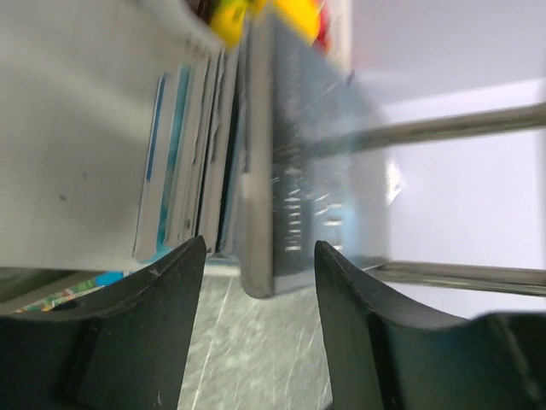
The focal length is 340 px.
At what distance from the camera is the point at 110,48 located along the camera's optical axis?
0.774ft

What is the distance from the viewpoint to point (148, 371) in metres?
0.085

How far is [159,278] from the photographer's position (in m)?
0.097

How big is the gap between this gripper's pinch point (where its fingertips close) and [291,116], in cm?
7.7

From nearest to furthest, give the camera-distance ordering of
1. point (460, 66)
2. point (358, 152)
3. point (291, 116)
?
point (291, 116) → point (358, 152) → point (460, 66)

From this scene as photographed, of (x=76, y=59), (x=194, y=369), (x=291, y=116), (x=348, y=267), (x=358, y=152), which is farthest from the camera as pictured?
(x=194, y=369)

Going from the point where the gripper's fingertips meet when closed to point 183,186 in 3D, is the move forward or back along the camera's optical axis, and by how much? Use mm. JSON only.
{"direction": "forward", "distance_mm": 86}

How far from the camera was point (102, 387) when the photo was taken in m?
0.066

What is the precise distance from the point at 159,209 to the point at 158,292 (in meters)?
0.161

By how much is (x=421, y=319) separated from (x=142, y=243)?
0.708ft

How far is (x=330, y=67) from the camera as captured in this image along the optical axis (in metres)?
0.228

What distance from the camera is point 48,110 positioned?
0.201 m

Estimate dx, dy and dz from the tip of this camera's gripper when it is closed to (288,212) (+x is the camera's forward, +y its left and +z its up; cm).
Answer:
(2.8, -1.5, 1.5)

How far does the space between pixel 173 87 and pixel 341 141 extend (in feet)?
0.454

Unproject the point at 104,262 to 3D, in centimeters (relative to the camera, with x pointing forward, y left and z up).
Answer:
(22.7, 11.4, -3.8)

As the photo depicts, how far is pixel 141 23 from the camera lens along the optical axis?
0.257 metres

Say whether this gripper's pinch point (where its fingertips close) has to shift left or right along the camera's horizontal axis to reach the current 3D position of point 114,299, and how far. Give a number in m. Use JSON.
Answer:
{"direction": "left", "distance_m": 0.032}

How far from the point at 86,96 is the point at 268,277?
0.568 ft

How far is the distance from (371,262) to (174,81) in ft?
0.742

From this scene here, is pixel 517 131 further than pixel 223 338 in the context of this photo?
No

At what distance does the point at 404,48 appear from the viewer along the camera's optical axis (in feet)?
2.087

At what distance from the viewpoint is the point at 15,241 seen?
7.29 inches

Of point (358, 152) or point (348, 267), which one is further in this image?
point (358, 152)

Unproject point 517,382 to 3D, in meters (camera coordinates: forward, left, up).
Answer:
(0.032, -0.024, -0.017)

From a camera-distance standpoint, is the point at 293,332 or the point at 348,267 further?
the point at 293,332

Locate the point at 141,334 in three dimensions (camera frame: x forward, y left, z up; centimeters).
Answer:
(8.0, 3.2, -3.1)

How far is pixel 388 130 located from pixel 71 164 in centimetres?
32.6
